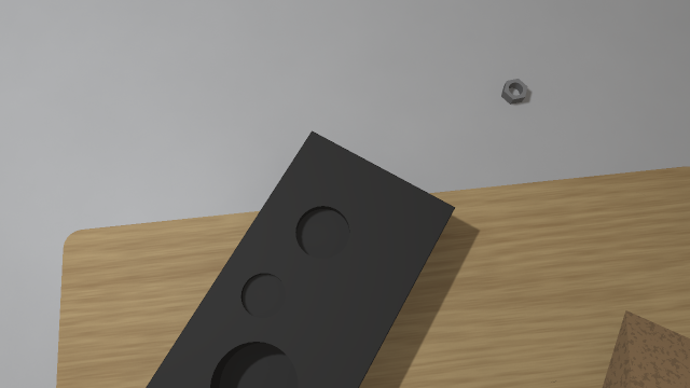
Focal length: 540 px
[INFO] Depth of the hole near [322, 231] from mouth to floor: 0.6 cm
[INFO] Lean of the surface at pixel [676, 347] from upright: 56°
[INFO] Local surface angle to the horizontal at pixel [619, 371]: 90°
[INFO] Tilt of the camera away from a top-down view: 17°
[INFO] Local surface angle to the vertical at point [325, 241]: 90°
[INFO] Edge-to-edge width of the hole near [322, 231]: 2.7 cm
